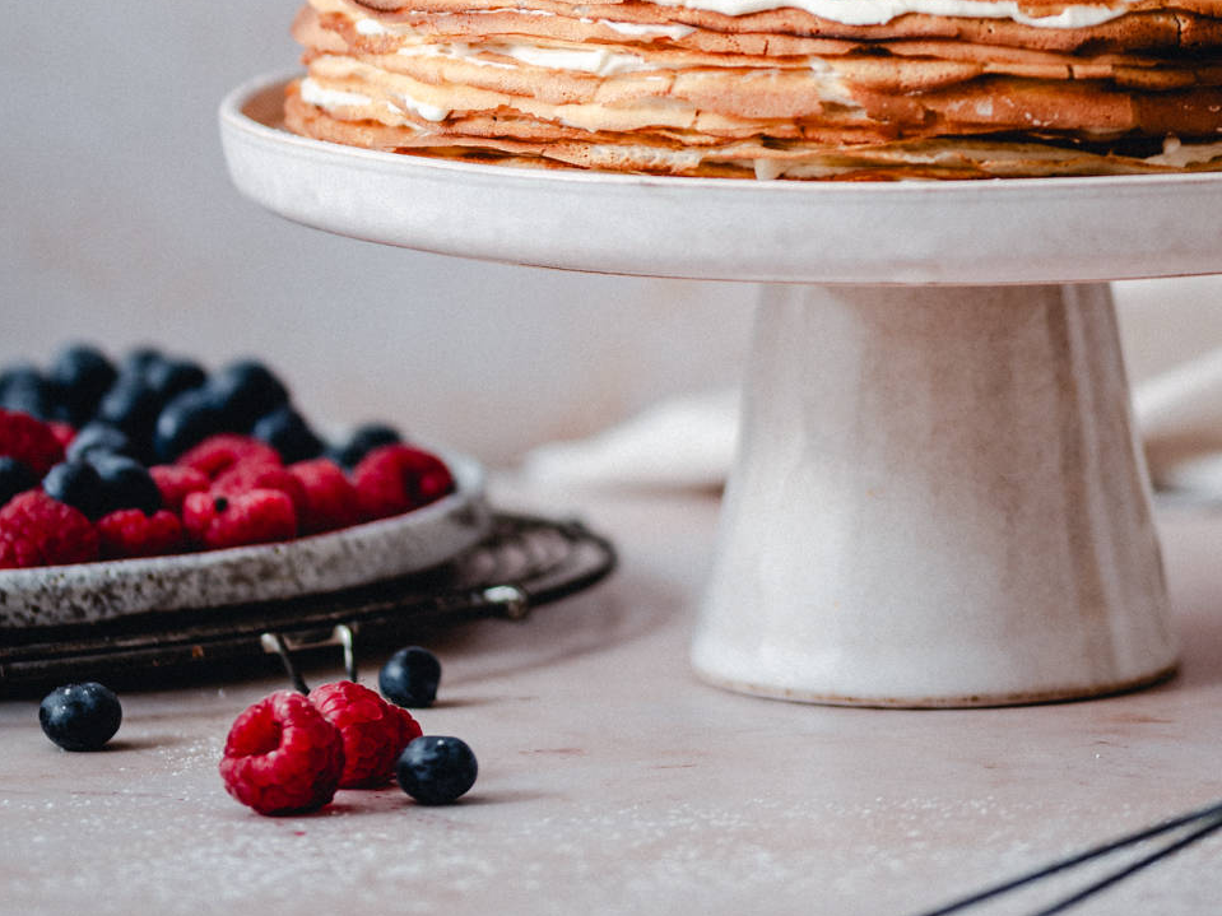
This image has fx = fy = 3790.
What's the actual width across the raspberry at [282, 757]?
About 2.1cm across.
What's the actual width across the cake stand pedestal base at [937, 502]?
About 8.3cm across.
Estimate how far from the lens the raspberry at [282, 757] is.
Close to 66.6cm.
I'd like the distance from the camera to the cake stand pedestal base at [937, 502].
Looks like 73.0cm.
